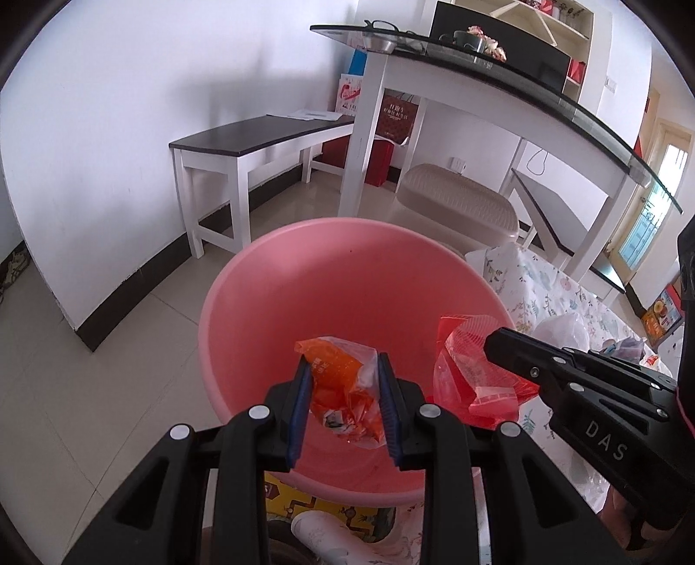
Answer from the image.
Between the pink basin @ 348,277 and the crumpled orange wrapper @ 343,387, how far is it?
Estimated: 165 mm.
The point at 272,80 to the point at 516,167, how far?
About 1320 mm.
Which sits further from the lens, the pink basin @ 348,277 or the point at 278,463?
The pink basin @ 348,277 is deeper.
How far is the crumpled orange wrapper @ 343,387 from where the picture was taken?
About 110 mm.
